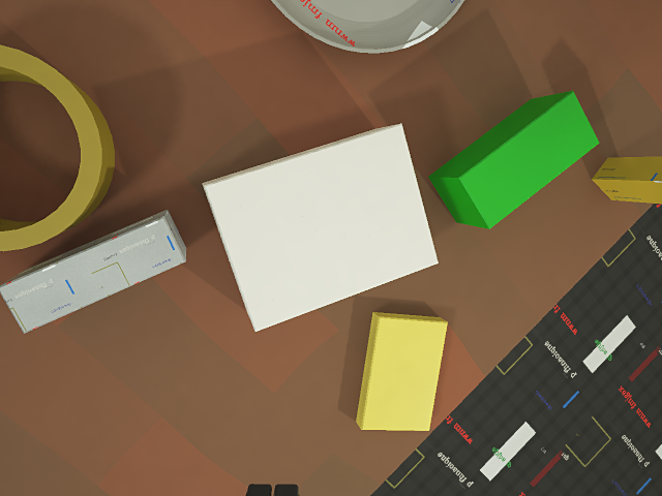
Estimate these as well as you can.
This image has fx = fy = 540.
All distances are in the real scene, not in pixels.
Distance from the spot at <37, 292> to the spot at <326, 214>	14.9 cm
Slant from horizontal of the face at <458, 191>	90 deg
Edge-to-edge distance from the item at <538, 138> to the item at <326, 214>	2.6 cm
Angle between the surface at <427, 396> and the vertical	90 deg
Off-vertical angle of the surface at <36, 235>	90 deg
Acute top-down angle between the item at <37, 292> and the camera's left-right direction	23 deg
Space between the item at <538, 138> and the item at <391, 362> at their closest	6.6 cm
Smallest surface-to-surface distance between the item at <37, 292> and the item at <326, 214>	2.1 cm
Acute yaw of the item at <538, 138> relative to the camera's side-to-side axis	35 deg
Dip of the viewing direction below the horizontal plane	73 deg
